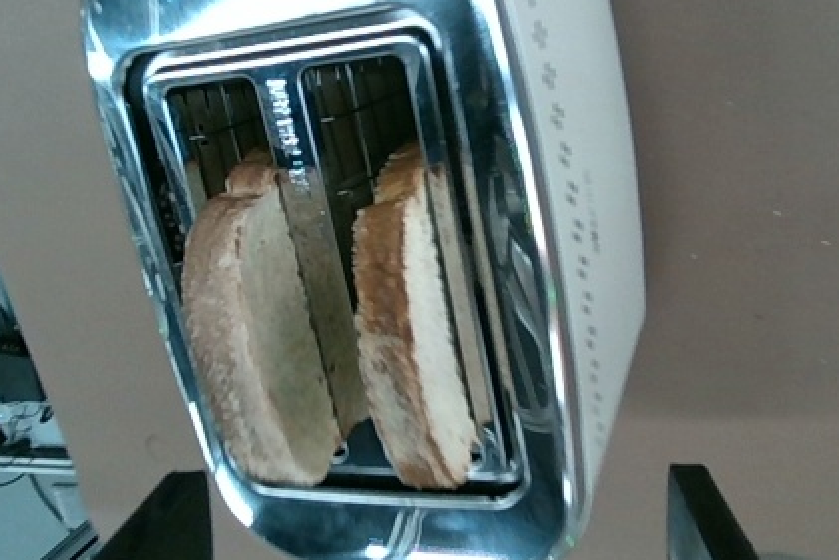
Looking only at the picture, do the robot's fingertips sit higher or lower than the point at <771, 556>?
higher
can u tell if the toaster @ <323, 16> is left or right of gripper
left
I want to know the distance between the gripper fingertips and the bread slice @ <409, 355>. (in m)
about 0.049 meters
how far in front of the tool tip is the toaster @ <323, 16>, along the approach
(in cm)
about 6.8 centimeters
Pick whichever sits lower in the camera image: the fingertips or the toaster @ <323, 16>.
the fingertips
